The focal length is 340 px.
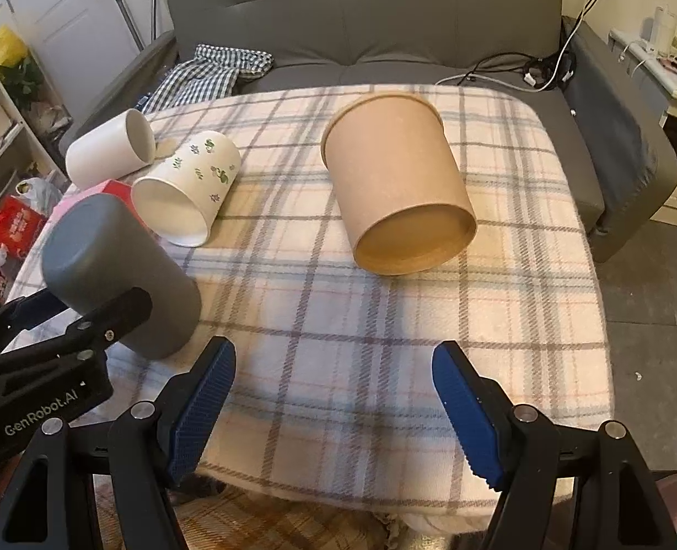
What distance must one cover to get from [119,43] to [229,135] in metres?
1.30

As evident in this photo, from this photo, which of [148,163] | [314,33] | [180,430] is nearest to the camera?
[180,430]

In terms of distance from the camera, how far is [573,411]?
0.15 m

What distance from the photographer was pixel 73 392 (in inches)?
3.43

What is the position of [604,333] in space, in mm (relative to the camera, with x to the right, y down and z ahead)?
(173, 41, 170)

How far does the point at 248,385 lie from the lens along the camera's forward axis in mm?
193

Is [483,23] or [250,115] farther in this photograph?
[483,23]

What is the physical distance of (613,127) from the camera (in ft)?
1.41

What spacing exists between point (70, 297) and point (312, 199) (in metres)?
0.19

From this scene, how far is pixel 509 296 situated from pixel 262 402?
0.17 metres

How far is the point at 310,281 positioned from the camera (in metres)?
0.23

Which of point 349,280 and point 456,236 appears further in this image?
point 349,280

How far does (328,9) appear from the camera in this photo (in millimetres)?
689

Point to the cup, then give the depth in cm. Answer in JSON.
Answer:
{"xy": [121, 270], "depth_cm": 14.9}

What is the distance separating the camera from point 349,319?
207mm

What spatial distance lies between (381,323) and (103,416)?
21.0 centimetres

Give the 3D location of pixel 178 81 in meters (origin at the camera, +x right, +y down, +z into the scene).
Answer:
(-0.444, -0.530, 0.754)

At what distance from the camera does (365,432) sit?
0.17 metres
